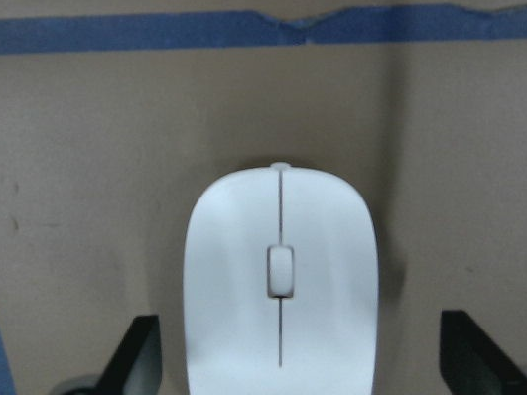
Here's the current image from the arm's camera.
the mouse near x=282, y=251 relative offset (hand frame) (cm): left: 0.6 / up: 3.2 / back: 1.9
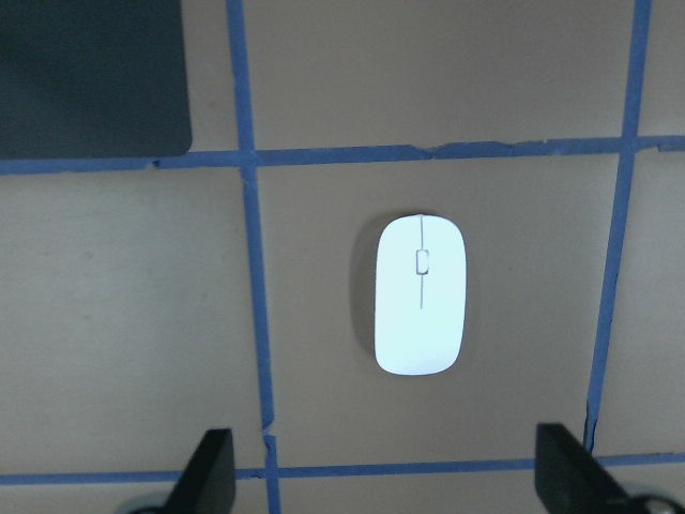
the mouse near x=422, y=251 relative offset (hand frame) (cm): right: 3.8 / up: 4.3 / forward: 16.7
